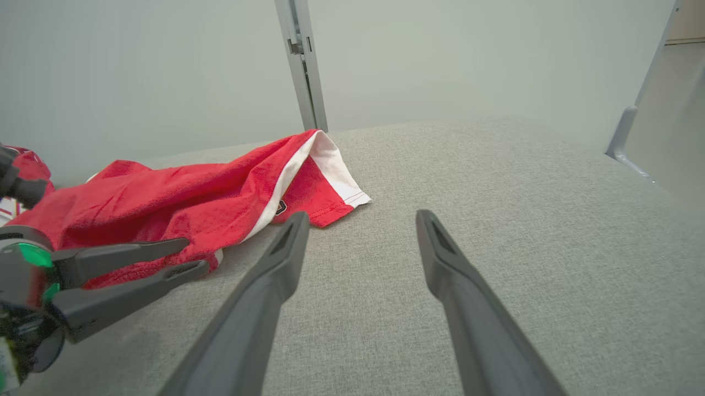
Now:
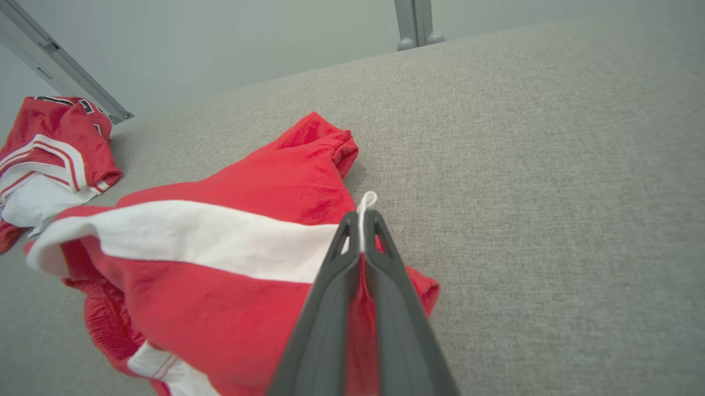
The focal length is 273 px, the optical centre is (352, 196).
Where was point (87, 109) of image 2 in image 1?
[34, 158]
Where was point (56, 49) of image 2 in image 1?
out of view
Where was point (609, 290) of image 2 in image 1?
[372, 222]
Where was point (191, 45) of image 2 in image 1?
[122, 123]
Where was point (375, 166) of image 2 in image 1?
hidden
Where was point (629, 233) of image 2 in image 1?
[384, 203]
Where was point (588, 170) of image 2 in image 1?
[374, 182]
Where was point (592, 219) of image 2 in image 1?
[371, 199]
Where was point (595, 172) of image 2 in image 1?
[376, 183]
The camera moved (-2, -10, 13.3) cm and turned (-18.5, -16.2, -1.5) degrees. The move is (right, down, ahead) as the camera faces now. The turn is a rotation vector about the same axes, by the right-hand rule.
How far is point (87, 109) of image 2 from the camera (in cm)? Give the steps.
Match in image 1: (34, 158)
Lens distortion: too large to triangulate
Estimated depth ≈ 34.0 cm
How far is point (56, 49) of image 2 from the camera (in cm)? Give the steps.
Match in image 1: out of view, so can't triangulate
Estimated depth ≈ 75.5 cm
